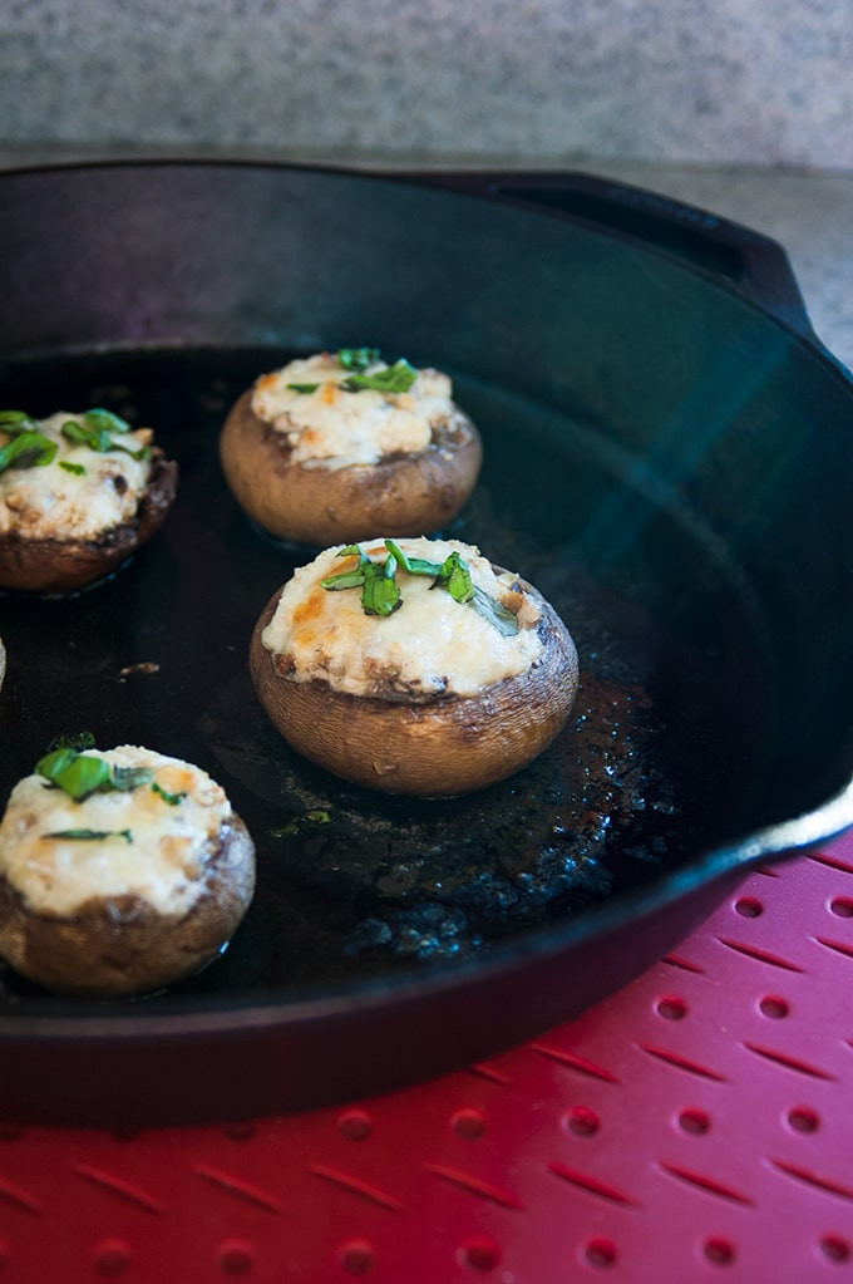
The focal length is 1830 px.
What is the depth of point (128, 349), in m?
0.382
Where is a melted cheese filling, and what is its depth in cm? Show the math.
Position in the image: (402, 635)
Opposite edges: (269, 625), (541, 638)
Size in the image = √((541 - 269)² + (638 - 625)²) = 272 px
Actual size ≈ 4.2 cm
Distance = focal length × actual size / size in the image = 1830 × 4.2 / 272 = 28.3 cm
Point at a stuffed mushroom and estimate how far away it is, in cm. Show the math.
Position in the image: (414, 667)
Opposite edges: (252, 644), (576, 689)
Size in the image = √((576 - 252)² + (689 - 644)²) = 327 px
Actual size ≈ 5.1 cm
Distance = focal length × actual size / size in the image = 1830 × 5.1 / 327 = 28.5 cm
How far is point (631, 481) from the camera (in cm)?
35.7
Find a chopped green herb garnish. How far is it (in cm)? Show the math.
Position in the image: (440, 572)
Opposite edges: (328, 575), (517, 619)
Size in the image = √((517 - 328)² + (619 - 575)²) = 194 px
Actual size ≈ 3.1 cm
Distance = focal length × actual size / size in the image = 1830 × 3.1 / 194 = 29.2 cm
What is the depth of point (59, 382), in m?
0.371
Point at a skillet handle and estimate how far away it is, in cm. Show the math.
Position in the image: (652, 229)
Opposite edges: (410, 175), (799, 290)
Size in the image = √((799 - 410)² + (290 - 175)²) = 406 px
Actual size ≈ 8.0 cm
Distance = focal length × actual size / size in the image = 1830 × 8.0 / 406 = 36.1 cm
